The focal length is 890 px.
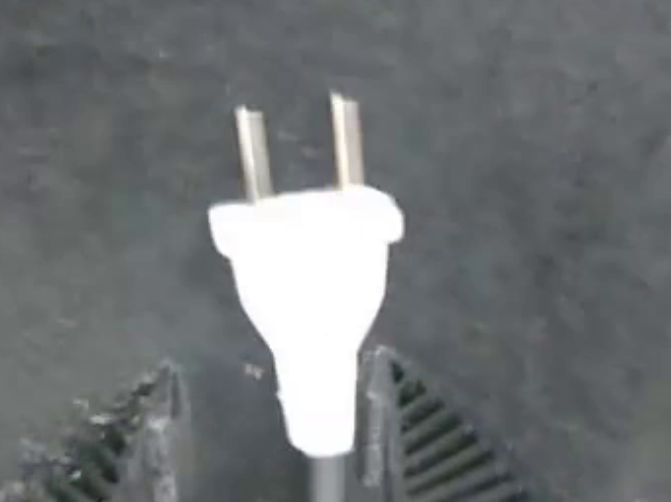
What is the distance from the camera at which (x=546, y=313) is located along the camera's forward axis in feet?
0.478

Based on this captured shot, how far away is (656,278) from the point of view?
149mm

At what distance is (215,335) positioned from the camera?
13.3 cm

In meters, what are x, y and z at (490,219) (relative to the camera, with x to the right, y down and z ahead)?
(0.023, -0.005, 0.138)

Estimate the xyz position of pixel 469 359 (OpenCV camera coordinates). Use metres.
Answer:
(0.021, 0.017, 0.145)

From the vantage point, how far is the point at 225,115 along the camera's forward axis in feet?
0.401

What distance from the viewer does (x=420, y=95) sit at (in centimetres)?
12.8

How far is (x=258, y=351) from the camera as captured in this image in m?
0.136

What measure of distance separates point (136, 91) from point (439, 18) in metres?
0.043

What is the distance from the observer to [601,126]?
137mm

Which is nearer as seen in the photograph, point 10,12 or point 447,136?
point 10,12

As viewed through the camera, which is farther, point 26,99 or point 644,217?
point 644,217

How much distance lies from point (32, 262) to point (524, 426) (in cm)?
8.5

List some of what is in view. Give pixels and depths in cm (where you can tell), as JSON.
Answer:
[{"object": "black table", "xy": [664, 50], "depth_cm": 13.5}, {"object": "white two-prong plug", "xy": [307, 276]}]

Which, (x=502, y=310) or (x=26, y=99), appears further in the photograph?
(x=502, y=310)

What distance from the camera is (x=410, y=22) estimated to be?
124 mm

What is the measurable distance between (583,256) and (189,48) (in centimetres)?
6.9

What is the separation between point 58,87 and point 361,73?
41 mm
